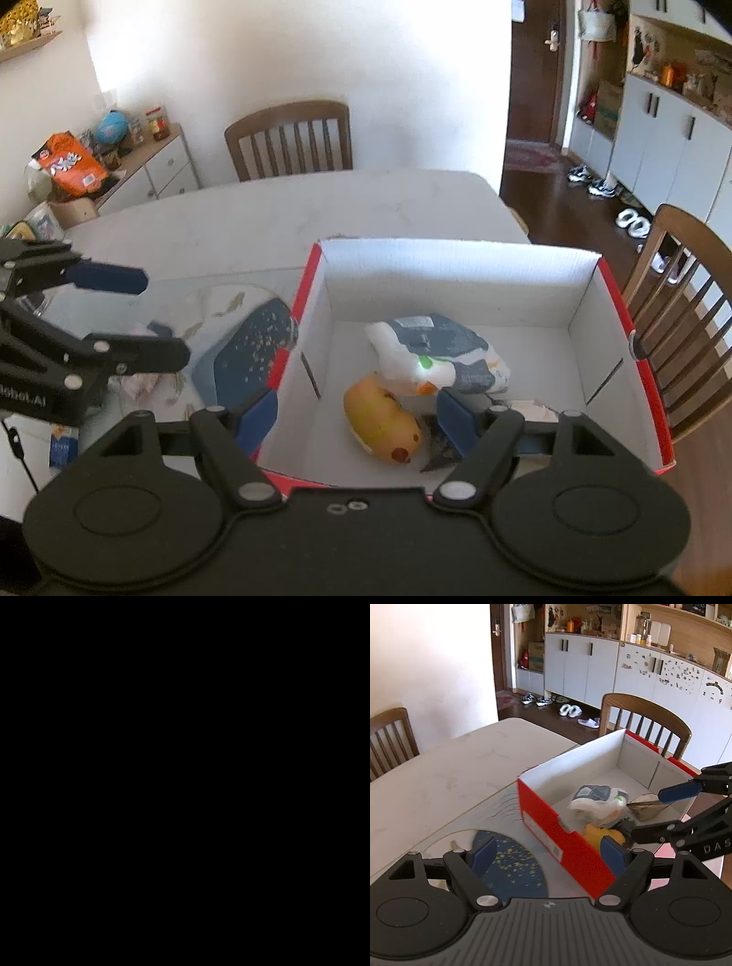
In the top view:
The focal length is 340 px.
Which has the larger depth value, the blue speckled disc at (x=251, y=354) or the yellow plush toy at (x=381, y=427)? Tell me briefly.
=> The blue speckled disc, by depth.
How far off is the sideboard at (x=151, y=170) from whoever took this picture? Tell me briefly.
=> I'd estimate 95.0 cm.
